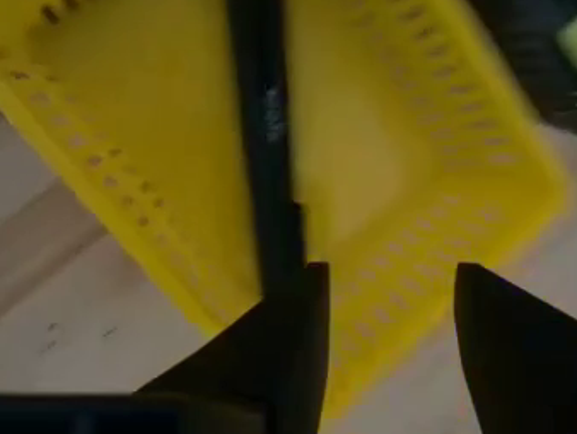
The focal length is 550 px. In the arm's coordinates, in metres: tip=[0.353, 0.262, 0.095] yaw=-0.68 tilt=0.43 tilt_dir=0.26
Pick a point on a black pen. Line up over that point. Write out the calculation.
Black pen: pixel (260, 91)
Spot straight below the gripper: (311, 249)
Offset right in the image ≈ -0.019 m
Offset up in the image ≈ 0.055 m
Image right, in the arm's axes = (cos(yaw), sin(yaw)) = (cos(-0.68), sin(-0.68)) = (0.778, -0.629)
Image up, in the arm's axes = (-sin(yaw), cos(yaw)) = (0.629, 0.778)
Move = offset right × image right + offset up × image up = -0.019 × (0.778, -0.629) + 0.055 × (0.629, 0.778) = (0.020, 0.055) m
New position = tip + move = (0.353, 0.262) + (0.020, 0.055) = (0.373, 0.317) m
Length of the move = √(0.020² + 0.055²) = 0.059 m
Lined up before moving (within 0.02 m)? 0.059 ≥ 0.02, so no
